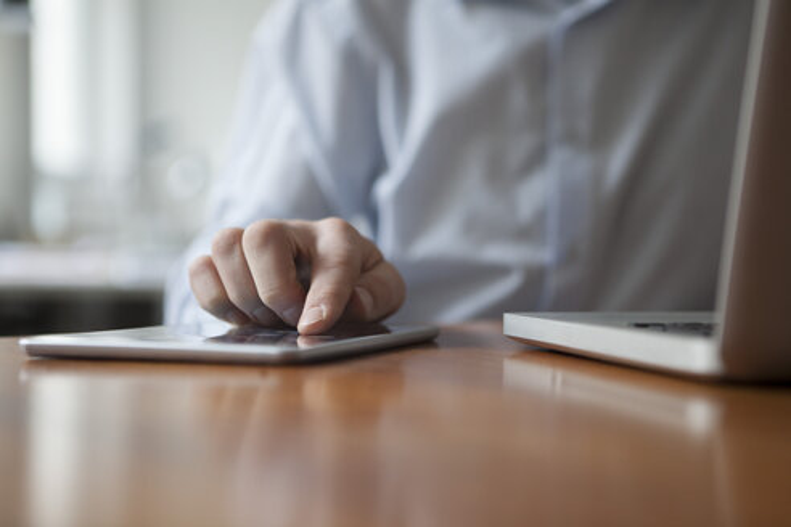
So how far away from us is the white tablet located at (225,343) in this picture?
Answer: The camera is 69.3 cm from the white tablet located at (225,343).
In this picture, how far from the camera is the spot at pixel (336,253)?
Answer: The camera is 83.4 cm from the spot at pixel (336,253).
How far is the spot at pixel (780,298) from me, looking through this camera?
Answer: Approximately 57.1 cm.
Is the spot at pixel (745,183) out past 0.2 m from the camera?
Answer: Yep.
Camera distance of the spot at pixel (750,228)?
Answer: About 56.5 cm from the camera.
